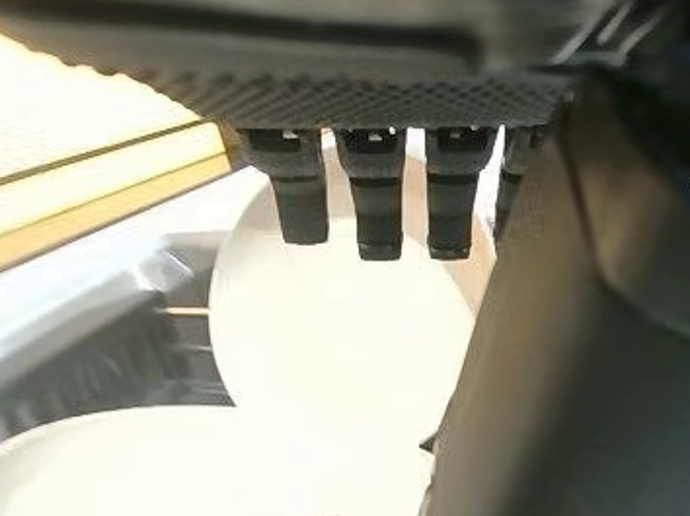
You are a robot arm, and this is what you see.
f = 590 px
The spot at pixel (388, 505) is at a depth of 231 mm.
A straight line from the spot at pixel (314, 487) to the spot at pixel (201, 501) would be 46 mm long.
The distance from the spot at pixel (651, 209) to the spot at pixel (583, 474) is 31 mm.
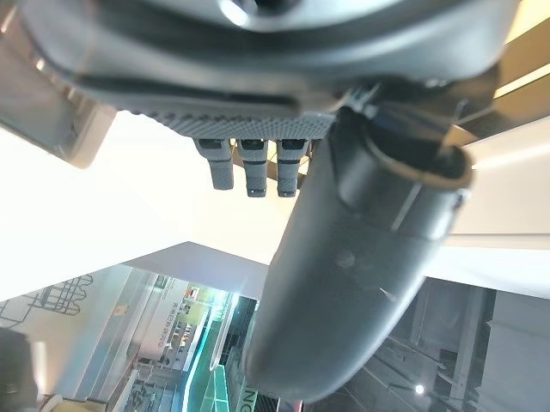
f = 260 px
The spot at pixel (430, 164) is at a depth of 51 mm.
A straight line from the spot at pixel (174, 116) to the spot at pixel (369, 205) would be 51 mm long.
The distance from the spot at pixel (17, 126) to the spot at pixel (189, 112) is 168 mm.
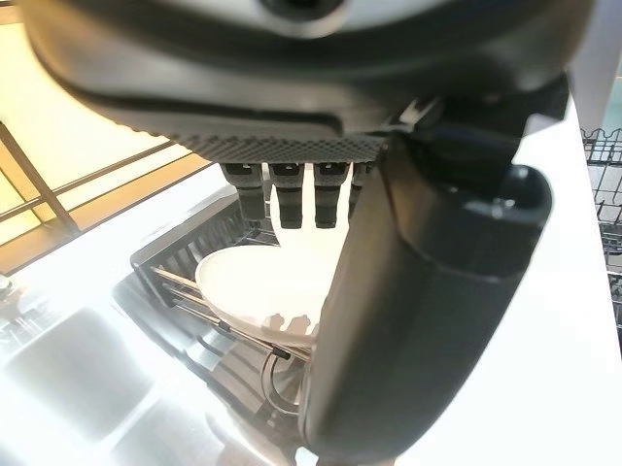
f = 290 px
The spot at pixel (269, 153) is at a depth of 79 mm.
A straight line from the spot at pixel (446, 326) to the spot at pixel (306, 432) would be 62 mm long.
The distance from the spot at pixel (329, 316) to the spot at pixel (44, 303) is 402 mm.
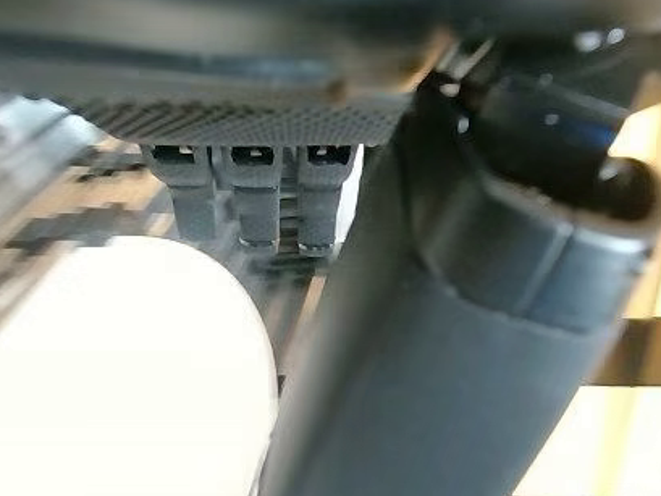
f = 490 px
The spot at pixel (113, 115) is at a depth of 74 mm.
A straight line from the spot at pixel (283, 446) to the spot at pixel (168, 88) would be 48 mm long.
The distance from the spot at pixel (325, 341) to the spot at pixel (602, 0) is 44 mm.
